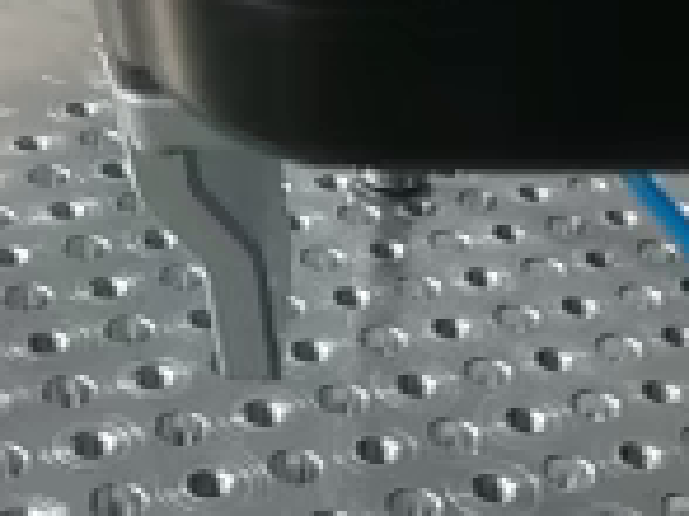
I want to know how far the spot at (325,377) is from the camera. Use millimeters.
245

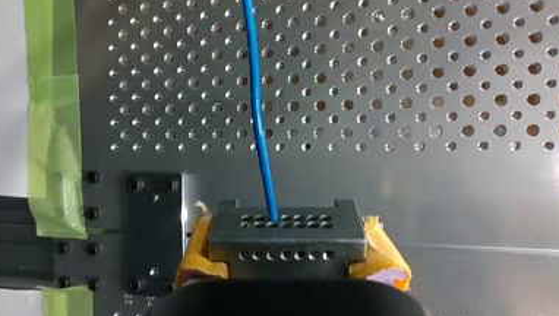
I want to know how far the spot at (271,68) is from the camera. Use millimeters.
331

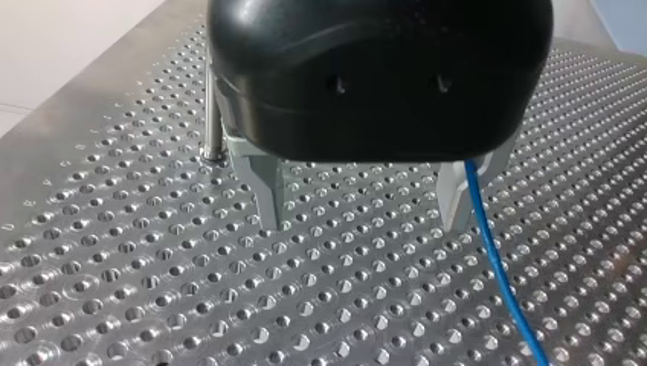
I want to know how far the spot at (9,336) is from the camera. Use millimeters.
203

